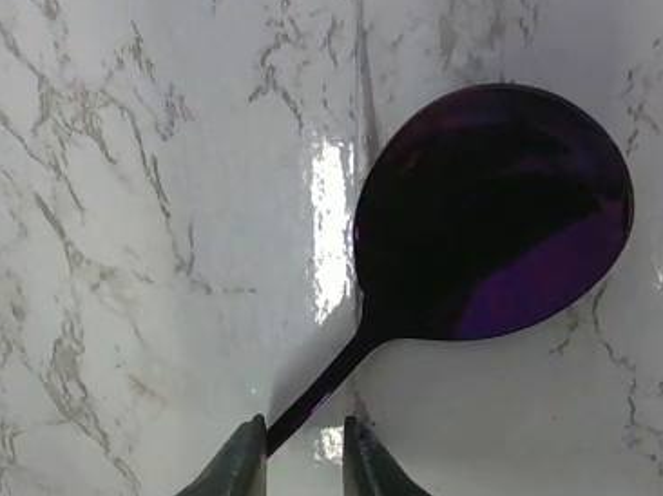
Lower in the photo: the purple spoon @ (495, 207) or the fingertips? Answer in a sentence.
The fingertips are lower in the photo.
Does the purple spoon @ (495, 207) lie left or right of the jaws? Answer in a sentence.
With the gripper as reference, the purple spoon sits to the right.
